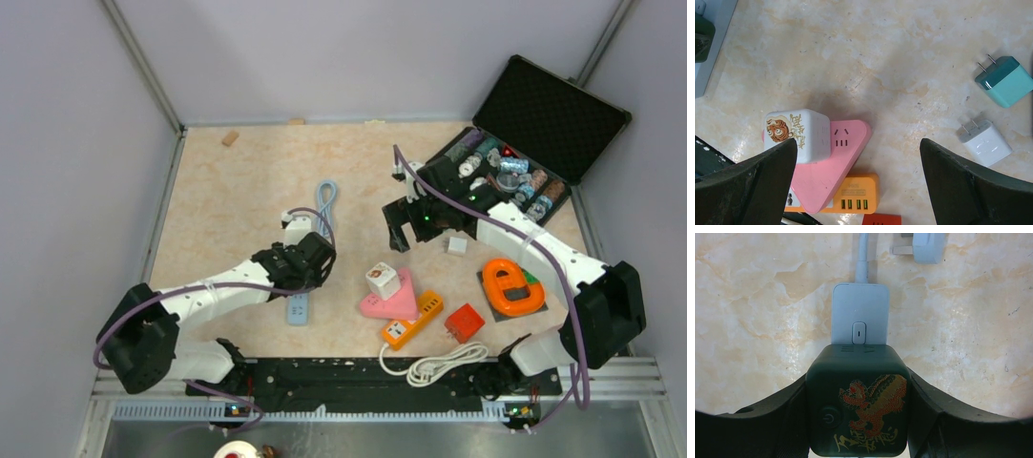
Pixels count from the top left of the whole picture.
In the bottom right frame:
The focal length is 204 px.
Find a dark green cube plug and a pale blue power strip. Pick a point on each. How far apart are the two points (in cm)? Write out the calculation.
Dark green cube plug: at (857, 394), depth ≈ 10.7 cm
Pale blue power strip: at (860, 310), depth ≈ 15.5 cm
Gap in the image plane ≈ 5.3 cm
Depth gap = 15.5 - 10.7 = 4.8 cm
Straight-line distance = √(gap in the image plane² + depth gap²) = √(5.3² + 4.8²) = 7.2 cm
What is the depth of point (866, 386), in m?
0.11
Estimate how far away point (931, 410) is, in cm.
8.4
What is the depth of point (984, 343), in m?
0.18
